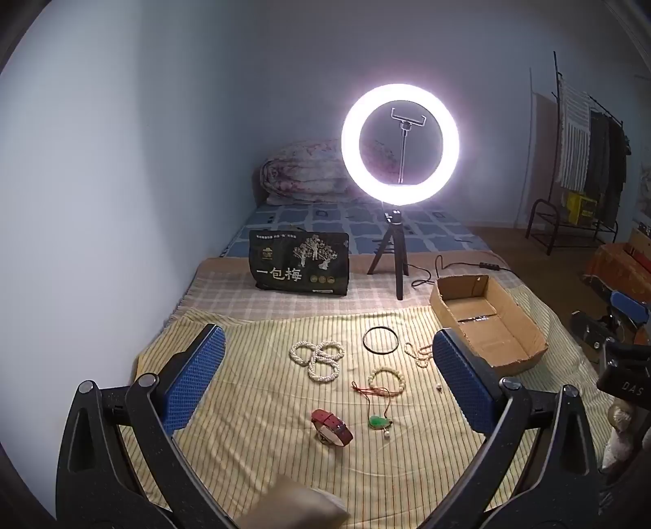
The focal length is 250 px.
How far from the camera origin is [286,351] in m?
0.439

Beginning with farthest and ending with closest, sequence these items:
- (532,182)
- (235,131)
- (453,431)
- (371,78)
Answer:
(532,182)
(371,78)
(235,131)
(453,431)

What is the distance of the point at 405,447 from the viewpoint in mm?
264

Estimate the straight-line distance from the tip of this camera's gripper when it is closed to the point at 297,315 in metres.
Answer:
0.410

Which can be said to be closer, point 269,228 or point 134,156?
point 134,156

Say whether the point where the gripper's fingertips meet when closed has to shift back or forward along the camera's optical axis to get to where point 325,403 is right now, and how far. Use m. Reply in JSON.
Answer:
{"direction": "forward", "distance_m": 0.211}

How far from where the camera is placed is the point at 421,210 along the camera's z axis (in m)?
1.226

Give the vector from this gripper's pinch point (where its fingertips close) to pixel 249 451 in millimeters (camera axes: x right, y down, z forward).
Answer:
(-107, 237, 129)

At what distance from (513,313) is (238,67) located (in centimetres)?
133.6

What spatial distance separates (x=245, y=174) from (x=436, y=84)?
148.1 cm

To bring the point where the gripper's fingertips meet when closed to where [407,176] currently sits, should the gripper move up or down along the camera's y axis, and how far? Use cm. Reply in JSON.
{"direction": "up", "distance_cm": 20.6}

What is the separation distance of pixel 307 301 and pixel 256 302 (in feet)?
0.392

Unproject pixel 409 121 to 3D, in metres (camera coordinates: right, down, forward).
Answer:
(0.165, -0.267, 0.425)

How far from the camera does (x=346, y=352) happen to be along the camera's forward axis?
0.437 m

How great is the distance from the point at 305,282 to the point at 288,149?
0.887 metres

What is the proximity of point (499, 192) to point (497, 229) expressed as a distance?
13.05 inches

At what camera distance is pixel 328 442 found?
28.3 cm

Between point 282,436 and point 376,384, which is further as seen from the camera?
point 376,384

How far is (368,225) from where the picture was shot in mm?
1032

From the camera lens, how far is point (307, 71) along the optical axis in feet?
4.433

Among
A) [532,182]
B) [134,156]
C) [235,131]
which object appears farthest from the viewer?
[532,182]

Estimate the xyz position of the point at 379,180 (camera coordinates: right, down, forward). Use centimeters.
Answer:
(11.1, -15.8, 49.8)

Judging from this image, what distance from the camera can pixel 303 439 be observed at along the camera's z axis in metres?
0.287

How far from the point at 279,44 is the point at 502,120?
1.802 metres

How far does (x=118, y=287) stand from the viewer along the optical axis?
33.8 centimetres

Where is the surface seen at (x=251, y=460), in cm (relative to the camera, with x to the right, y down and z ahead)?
(-10.2, 27.9, 24.9)
